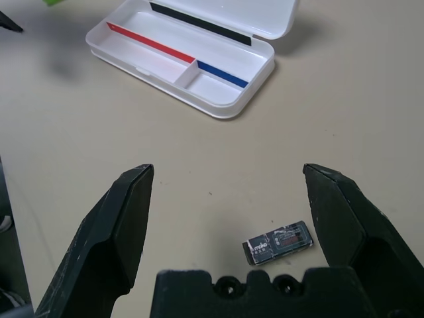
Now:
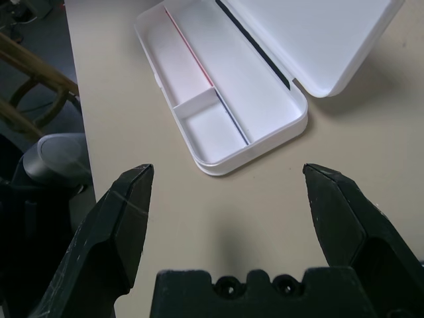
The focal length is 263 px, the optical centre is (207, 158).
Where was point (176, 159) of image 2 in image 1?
[94, 175]
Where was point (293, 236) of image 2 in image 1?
[193, 226]
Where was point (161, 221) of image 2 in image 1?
hidden
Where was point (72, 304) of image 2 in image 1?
on the gripper
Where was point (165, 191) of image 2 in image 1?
[84, 204]
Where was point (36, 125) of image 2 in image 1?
out of view
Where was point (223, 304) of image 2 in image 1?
on the gripper
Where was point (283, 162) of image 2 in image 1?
[184, 167]
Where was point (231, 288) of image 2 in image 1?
on the gripper
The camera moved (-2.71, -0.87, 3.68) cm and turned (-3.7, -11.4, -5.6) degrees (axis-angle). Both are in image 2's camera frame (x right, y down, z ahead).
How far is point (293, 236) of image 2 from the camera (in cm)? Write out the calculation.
Same point in image 1: (193, 226)
Lens distortion: small
Without the rotation = (193, 226) rotated by (3.7, 11.4, 5.6) degrees = (240, 209)
Disparity in x = 240 - 293 = -53 px
Pixels from centre = 240 - 207 = 33 px
Depth = (focal length * move right - pixels from centre * move ahead) / disparity = (263 * (-2.71) - 33 * 3.68) / (-53) = (-712.73 - 121.44) / (-53) = -834.17 / (-53) = 15.7 cm
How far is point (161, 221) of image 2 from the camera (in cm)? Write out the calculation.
Same point in image 1: hidden, so can't triangulate
Estimated depth: about 18.0 cm
